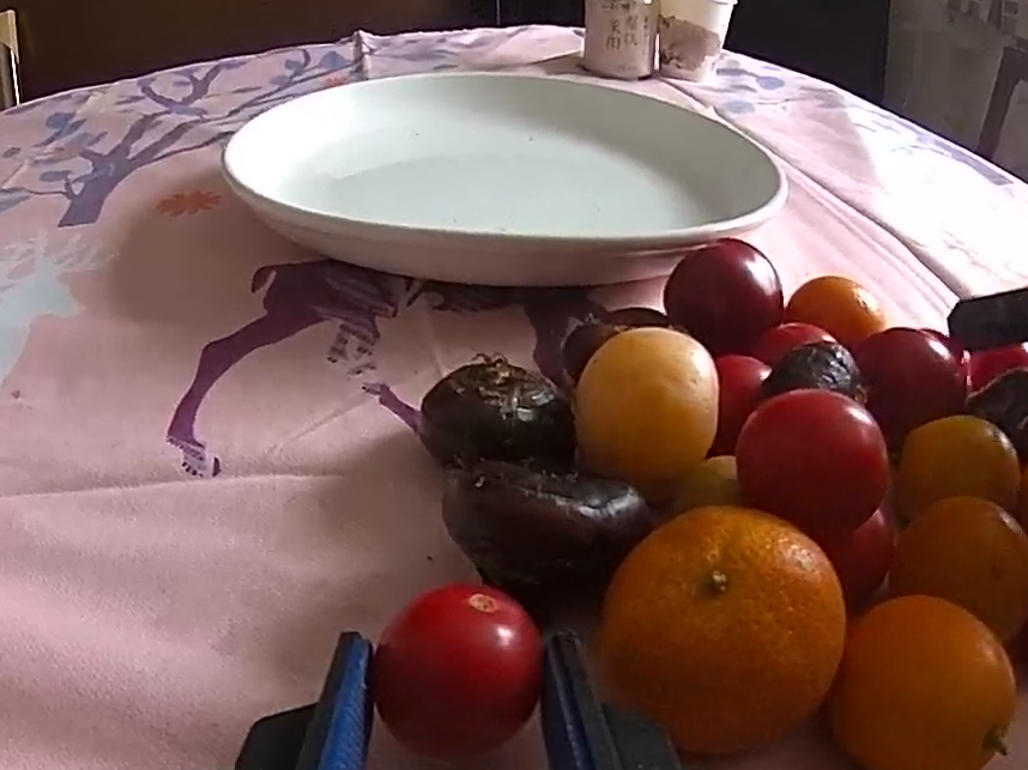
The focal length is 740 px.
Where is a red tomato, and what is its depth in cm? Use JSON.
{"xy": [460, 670], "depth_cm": 11.0}
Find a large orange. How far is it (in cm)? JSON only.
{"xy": [724, 628], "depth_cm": 11.2}
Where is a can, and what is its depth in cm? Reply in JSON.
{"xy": [618, 29], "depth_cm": 54.2}
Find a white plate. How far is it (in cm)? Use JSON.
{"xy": [502, 191], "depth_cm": 33.3}
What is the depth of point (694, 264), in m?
0.221
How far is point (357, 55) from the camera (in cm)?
60.1
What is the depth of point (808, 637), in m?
0.111
